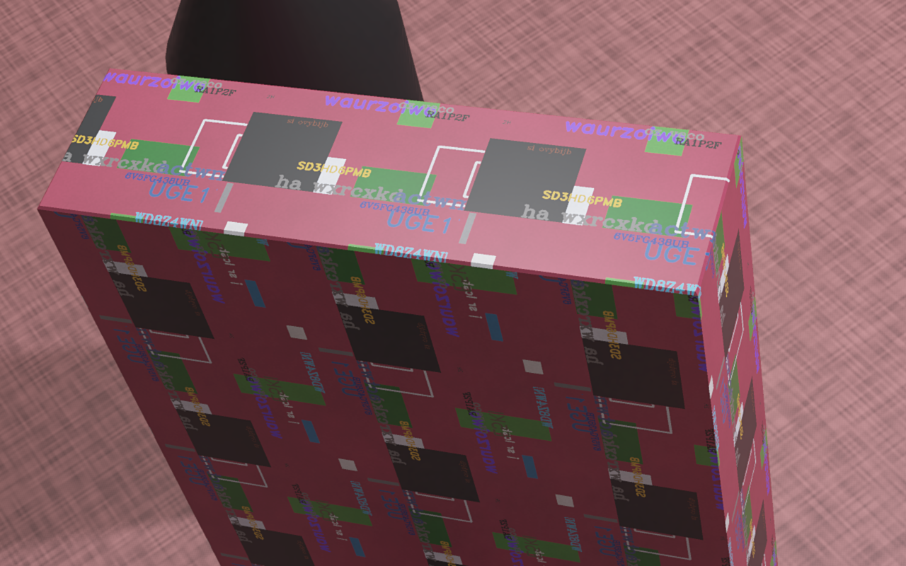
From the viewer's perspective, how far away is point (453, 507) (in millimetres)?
676

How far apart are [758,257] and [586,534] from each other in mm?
302

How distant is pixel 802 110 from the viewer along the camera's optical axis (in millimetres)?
984

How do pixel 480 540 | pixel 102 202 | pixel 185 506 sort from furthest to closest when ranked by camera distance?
pixel 185 506
pixel 480 540
pixel 102 202

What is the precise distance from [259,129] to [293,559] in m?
0.203

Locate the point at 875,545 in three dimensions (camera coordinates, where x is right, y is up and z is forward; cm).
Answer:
(17.4, -10.8, 83.4)

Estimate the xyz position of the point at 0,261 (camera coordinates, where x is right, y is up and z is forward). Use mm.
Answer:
(-226, 11, 1012)

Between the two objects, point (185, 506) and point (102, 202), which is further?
point (185, 506)

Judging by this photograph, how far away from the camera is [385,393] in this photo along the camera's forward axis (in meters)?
0.628

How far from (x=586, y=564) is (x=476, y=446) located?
0.233 ft

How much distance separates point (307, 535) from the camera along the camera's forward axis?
72.4 centimetres

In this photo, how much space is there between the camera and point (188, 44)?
71.7cm

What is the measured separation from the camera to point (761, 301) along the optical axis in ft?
3.014

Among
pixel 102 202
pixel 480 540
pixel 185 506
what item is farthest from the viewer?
pixel 185 506

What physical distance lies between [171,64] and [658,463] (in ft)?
0.794

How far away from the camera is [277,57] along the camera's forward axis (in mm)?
702

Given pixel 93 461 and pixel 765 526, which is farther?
pixel 93 461

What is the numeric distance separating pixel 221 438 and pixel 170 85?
0.423ft

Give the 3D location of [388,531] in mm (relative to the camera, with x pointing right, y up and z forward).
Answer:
(-22, -86, 703)

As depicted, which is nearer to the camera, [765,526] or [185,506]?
[765,526]

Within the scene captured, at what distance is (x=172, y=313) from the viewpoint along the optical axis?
24.67 inches

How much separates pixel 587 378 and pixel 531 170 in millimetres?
63

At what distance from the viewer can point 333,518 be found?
0.707 metres
